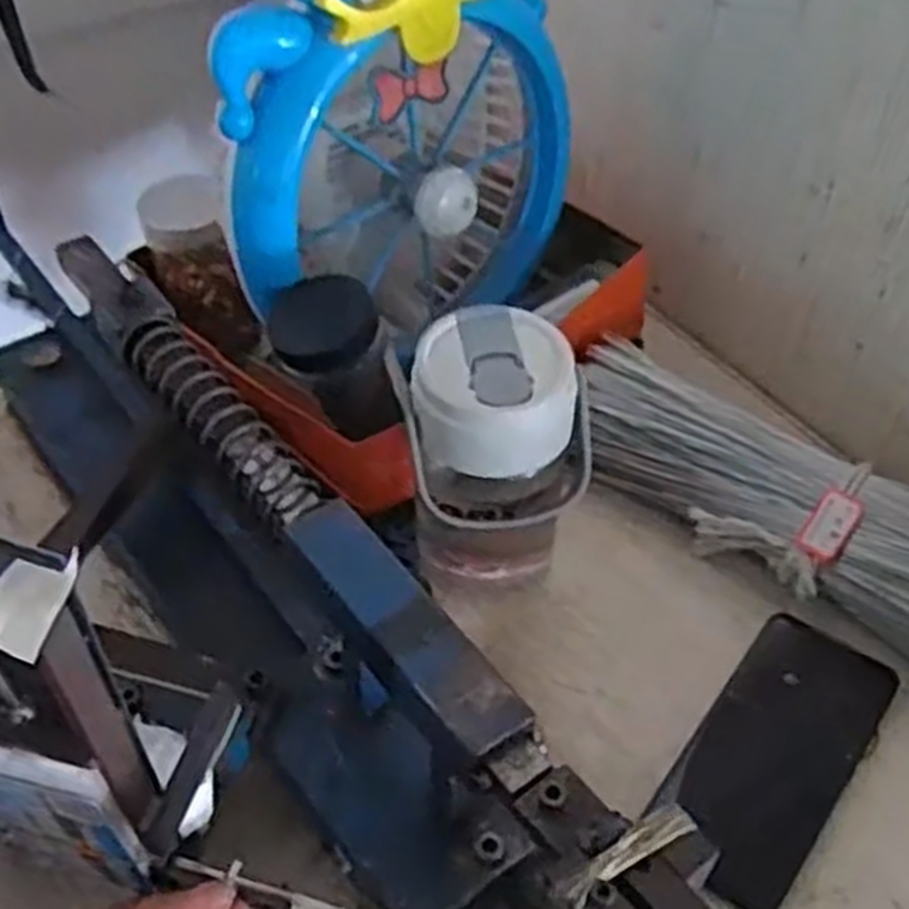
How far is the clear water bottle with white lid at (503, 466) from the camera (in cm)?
56.7
